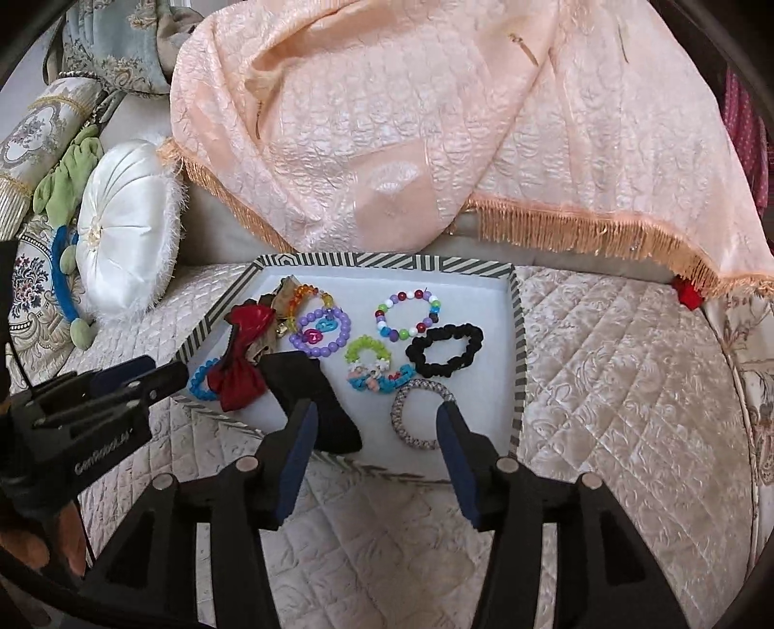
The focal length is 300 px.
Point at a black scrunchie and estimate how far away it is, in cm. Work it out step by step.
Position in the image: (415, 352)
Opposite edges: (414, 366), (480, 329)
Apparent size = sqrt((480 - 414)^2 + (366 - 329)^2) = 76 px
Actual size ≈ 6.7 cm
Depth = focal length * actual size / apparent size = 300 * 6.7 / 76 = 26.4 cm
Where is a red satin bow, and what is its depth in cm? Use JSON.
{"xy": [237, 383], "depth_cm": 24.9}
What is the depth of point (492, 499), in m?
0.065
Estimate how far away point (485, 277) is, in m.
0.304
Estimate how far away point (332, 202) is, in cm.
36.0
